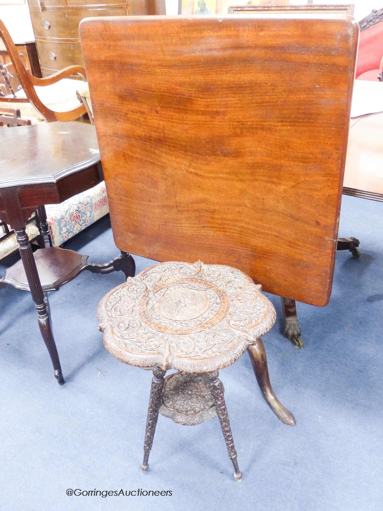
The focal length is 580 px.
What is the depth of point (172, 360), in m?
1.29
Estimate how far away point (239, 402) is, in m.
1.78
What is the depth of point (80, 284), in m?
2.34
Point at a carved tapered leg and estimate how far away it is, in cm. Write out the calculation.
Pixel: (39, 300)
Edges: (19, 229), (61, 384)
Size in the image = sqrt((61 - 19)^2 + (384 - 229)^2) = 161 px
Real size: about 48.0 cm
Distance = focal length * real size / size in the image = 580 * 48.0 / 161 = 172.9 cm
